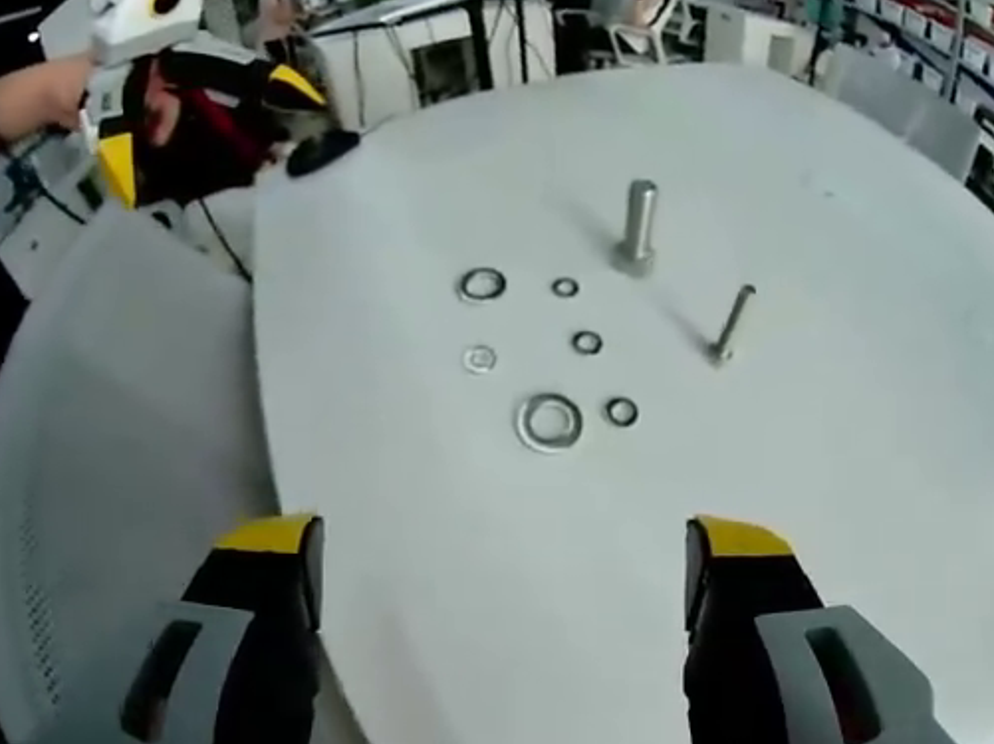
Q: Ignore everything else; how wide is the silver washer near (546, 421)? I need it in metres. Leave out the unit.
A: 0.035
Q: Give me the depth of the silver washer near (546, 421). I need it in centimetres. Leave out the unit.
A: 22.3
